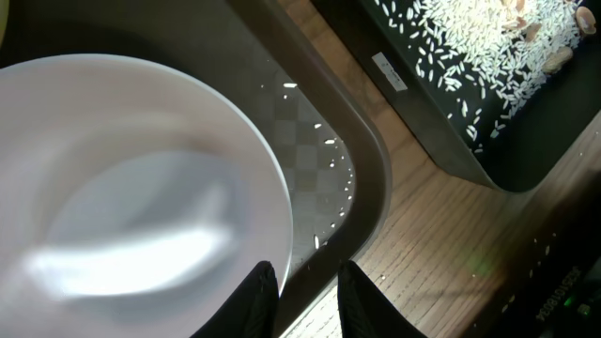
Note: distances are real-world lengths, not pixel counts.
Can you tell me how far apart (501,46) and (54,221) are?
26.9 centimetres

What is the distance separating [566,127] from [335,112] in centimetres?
13.5

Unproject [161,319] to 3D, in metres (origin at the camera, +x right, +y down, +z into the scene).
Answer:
(-0.065, 0.069, 0.138)

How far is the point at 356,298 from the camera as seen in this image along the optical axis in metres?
0.070

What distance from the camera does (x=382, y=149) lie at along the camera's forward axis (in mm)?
162

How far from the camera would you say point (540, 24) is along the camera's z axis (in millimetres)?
209

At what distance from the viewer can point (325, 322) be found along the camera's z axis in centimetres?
17.2

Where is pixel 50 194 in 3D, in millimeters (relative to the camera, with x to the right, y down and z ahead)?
(-106, 11, 126)

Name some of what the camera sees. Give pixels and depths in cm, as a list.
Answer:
- brown tray (310,84): 15.9 cm
- white bowl (131,178): 13.6 cm

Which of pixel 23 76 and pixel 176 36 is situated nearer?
pixel 23 76

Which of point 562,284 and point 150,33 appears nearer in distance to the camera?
point 150,33

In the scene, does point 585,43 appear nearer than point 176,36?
No

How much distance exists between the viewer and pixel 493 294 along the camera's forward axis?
20.8cm

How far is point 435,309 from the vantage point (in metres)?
0.195

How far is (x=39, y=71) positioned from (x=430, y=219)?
0.665 feet

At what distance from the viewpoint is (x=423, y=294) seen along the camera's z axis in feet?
0.630

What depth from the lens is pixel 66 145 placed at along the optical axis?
123mm

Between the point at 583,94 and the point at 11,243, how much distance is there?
307mm
